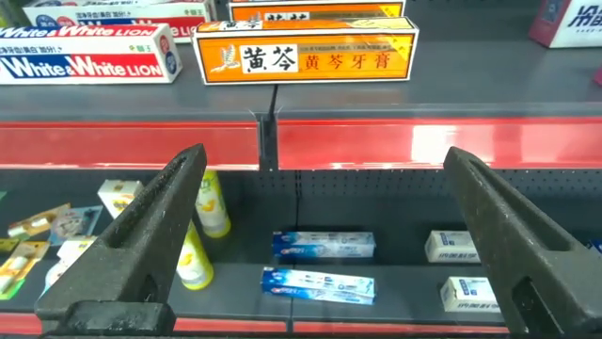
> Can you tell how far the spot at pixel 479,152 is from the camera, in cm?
I'd estimate 24.8 centimeters.
